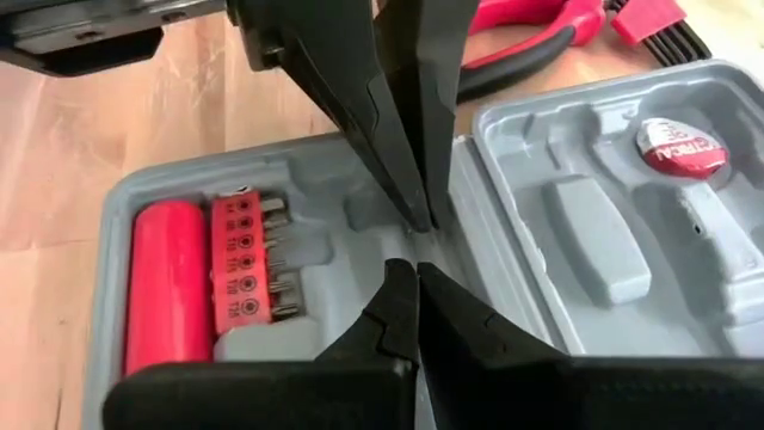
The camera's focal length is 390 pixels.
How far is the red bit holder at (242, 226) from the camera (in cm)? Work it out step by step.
Actual span ≈ 4.5 cm
Edges: (250, 192), (250, 324)
Span in pixels = 324 − 192 = 132 px
Distance = focal length × actual span / span in pixels = 390 × 4.5 / 132 = 13.3 cm
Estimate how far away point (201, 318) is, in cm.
12.0
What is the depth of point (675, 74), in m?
0.162
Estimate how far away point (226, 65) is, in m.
0.197
